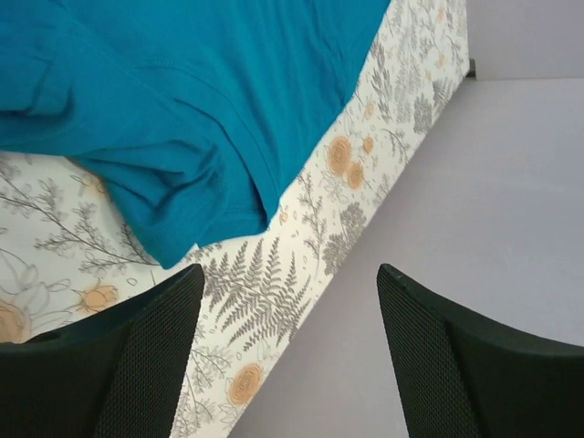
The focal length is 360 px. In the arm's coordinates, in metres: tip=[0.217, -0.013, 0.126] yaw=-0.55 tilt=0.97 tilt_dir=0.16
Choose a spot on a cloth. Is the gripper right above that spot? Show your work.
Cloth: pixel (197, 104)
Where the gripper would land: (167, 221)
Error right in the picture: about 0.029 m
Error up in the picture: about 0.067 m
Picture right, in the arm's axes = (cos(yaw), sin(yaw)) = (cos(-0.55), sin(-0.55)) = (0.853, -0.523)
Picture up, in the arm's axes = (-sin(yaw), cos(yaw)) = (0.523, 0.853)
Move = error right * picture right + error up * picture up = 0.029 * (0.853, -0.523) + 0.067 * (0.523, 0.853) = (0.060, 0.042) m
Target = tip + move = (0.217, -0.013) + (0.060, 0.042) = (0.277, 0.029) m
Length of the move = sqrt(0.060^2 + 0.042^2) = 0.073 m
Lined up (within 0.02 m)? 0.073 >= 0.02, so no
